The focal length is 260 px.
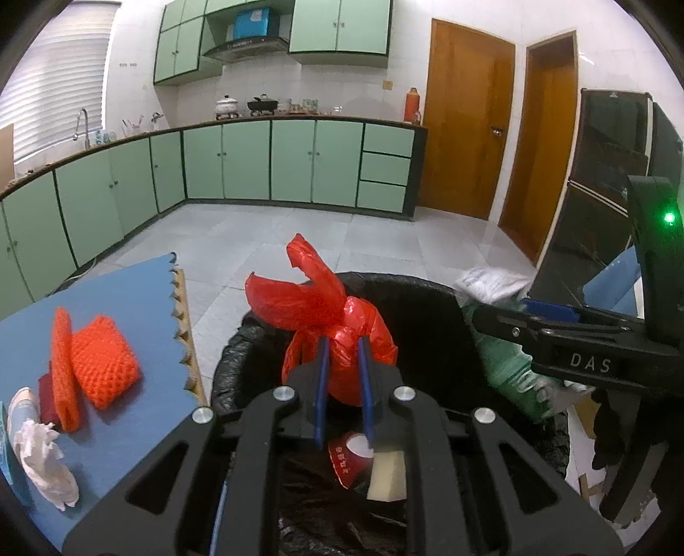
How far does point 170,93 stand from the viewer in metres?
1.850

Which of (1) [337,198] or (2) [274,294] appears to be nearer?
(2) [274,294]

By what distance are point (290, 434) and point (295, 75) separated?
2713 mm

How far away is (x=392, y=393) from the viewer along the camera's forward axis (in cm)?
7.7

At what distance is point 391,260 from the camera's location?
146.2 cm

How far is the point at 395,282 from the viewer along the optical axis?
12.34 inches

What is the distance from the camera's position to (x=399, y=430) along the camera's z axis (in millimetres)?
67

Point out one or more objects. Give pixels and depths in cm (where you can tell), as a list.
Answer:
- blue mat table (128, 428)
- knotted red plastic bag (337, 324): 12.9 cm
- crumpled white tissue (43, 461)
- black-lined trash bin (431, 300): 31.0 cm
- red paper cup (349, 459)
- dark fridge (607, 171)

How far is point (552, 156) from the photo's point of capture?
1468 millimetres

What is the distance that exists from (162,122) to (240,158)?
1.230 meters

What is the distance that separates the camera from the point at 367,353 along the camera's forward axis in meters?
0.102

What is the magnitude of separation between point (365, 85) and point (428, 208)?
1.343 m

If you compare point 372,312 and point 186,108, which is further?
point 186,108

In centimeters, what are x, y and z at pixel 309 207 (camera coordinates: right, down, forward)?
(-28.2, -59.6, 207.4)

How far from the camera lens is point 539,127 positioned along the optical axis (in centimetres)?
156.4

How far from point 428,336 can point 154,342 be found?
320 millimetres

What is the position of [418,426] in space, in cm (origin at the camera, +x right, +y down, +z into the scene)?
(2.0, 3.9, 6.1)

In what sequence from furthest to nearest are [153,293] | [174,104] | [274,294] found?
1. [174,104]
2. [153,293]
3. [274,294]
